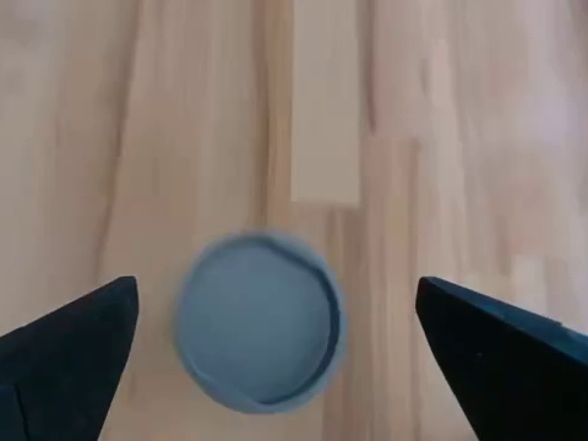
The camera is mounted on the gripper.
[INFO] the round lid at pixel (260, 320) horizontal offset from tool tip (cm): left by 0.5
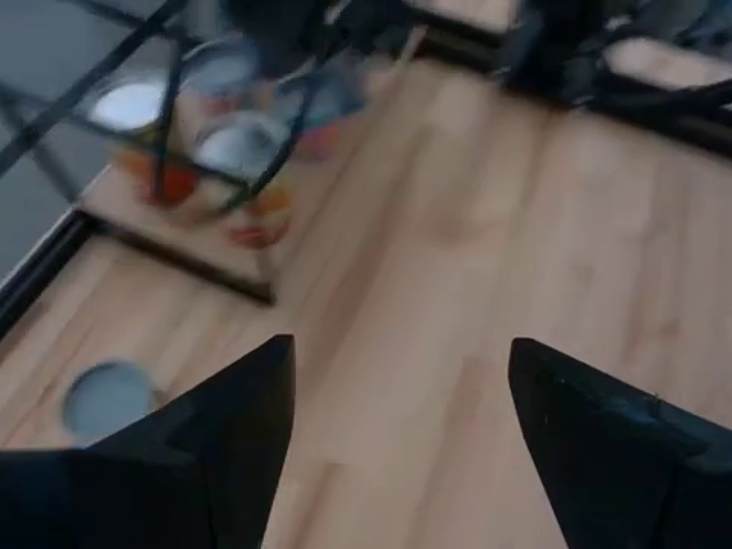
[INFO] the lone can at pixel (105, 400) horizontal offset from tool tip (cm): left by 20.5
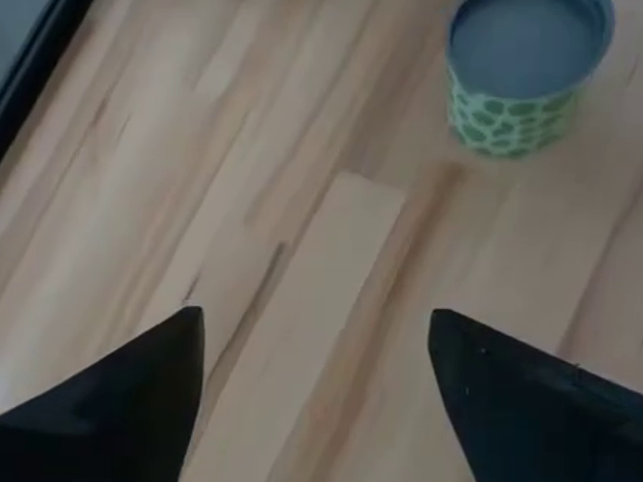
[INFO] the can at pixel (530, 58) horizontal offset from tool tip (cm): right by 9.6
